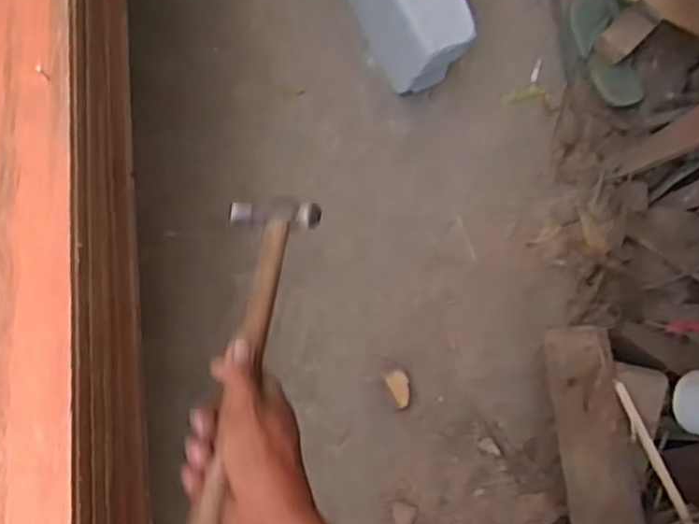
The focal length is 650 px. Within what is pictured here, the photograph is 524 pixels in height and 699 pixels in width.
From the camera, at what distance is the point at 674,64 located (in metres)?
1.35

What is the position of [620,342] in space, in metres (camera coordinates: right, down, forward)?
(0.394, 0.120, 1.071)

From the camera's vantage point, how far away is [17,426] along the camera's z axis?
47.8 centimetres

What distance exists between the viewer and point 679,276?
3.681 ft

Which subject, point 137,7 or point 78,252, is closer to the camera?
point 78,252

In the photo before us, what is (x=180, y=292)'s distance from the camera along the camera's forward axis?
1.14m

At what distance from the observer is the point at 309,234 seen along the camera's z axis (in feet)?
3.89

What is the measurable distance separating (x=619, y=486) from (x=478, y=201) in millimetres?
528

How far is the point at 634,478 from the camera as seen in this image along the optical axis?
0.98 m

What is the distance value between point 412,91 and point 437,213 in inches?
9.03

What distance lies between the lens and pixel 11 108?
505 mm

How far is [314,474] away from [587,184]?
70.5 centimetres

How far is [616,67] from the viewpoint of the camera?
1.33m

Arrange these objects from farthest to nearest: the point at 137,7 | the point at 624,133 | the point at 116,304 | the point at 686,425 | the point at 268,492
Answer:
the point at 624,133 > the point at 137,7 > the point at 686,425 > the point at 116,304 > the point at 268,492

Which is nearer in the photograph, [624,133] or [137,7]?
[137,7]

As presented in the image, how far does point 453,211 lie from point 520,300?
0.20 m

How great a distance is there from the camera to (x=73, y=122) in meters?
0.53

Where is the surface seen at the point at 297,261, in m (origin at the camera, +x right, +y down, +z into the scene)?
(-0.099, -0.002, 1.185)

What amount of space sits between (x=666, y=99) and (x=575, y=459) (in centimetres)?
71.0

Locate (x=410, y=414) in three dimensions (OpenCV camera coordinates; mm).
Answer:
(97, 261, 1163)

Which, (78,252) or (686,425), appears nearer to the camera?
(78,252)

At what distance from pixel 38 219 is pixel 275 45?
82.4 cm

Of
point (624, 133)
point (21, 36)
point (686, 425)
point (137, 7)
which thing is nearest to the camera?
point (21, 36)
